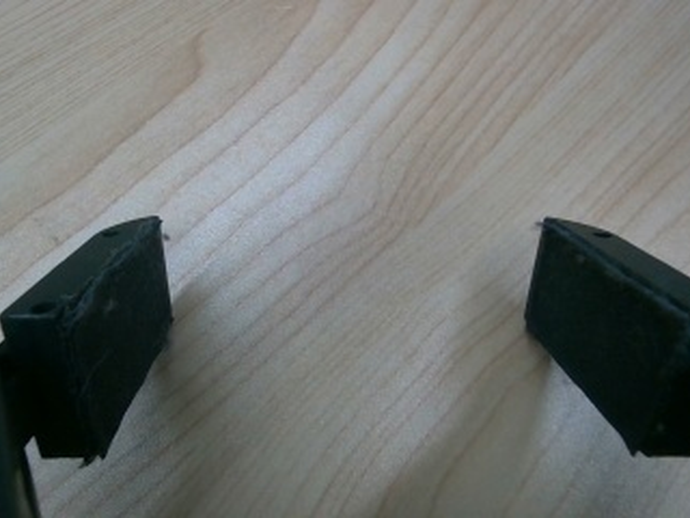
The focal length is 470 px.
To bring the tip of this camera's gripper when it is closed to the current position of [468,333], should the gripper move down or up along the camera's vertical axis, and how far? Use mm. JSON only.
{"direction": "down", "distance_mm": 21}

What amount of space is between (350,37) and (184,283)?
88mm

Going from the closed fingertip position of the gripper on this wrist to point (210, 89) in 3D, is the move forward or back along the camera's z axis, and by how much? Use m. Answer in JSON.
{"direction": "forward", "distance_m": 0.020}

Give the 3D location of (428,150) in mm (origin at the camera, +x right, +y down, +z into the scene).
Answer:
(21, -28, 123)

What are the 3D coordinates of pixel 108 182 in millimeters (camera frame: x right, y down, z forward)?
(-60, -19, 115)

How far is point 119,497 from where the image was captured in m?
0.087

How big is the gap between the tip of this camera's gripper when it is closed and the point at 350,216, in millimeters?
9

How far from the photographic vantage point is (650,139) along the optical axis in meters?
0.129

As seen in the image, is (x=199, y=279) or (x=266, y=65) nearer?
(x=199, y=279)

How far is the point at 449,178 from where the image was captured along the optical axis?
120 mm

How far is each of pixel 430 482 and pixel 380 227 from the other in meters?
0.056

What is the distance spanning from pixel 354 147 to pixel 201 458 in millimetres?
81

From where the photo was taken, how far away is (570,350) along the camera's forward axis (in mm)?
85

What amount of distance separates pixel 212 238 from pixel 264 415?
4.3 centimetres

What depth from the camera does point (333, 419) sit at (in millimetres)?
95

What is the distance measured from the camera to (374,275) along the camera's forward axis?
108 millimetres

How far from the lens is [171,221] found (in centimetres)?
11.1

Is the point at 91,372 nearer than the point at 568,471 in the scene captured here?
Yes

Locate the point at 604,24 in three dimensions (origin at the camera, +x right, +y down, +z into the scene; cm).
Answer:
(7.9, -7.1, 14.7)

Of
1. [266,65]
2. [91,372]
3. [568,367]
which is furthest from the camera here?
[266,65]

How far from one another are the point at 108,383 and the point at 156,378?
0.096 ft

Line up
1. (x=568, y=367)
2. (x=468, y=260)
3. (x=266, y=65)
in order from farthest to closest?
(x=266, y=65) > (x=468, y=260) > (x=568, y=367)

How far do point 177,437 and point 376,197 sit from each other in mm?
70

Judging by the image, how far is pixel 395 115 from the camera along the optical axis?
12.8cm

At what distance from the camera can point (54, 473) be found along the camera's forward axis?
8.7 centimetres

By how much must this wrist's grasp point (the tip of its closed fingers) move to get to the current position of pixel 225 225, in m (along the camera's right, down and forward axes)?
(-0.027, -0.003, 0.004)

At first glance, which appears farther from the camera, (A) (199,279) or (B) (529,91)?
(B) (529,91)
